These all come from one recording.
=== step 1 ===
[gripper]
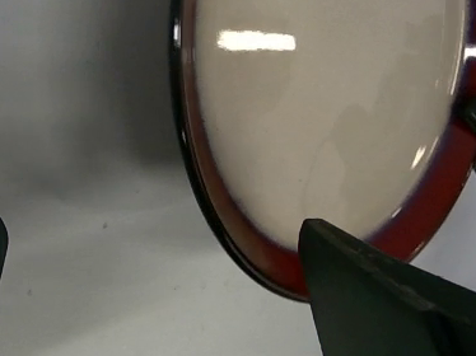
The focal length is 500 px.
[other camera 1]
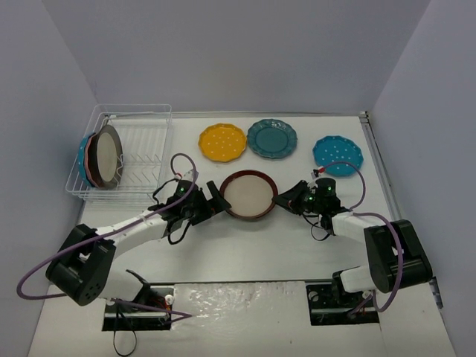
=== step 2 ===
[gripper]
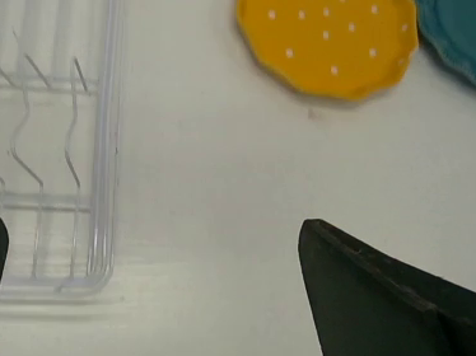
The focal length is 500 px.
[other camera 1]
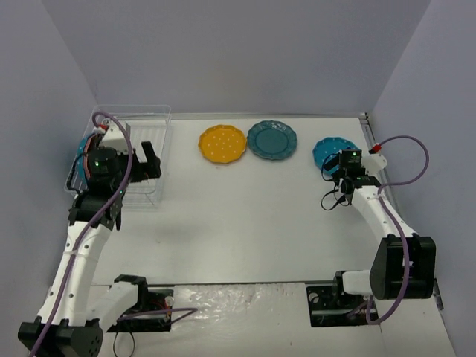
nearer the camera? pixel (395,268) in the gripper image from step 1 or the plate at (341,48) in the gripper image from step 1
Pixel (395,268) in the gripper image from step 1.
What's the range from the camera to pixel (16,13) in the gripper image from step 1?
Approx. 15.4 cm.
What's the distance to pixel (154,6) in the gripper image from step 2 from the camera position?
Approx. 48.6 cm.
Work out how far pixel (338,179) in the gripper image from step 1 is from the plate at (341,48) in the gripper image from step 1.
Approx. 5.5 cm.
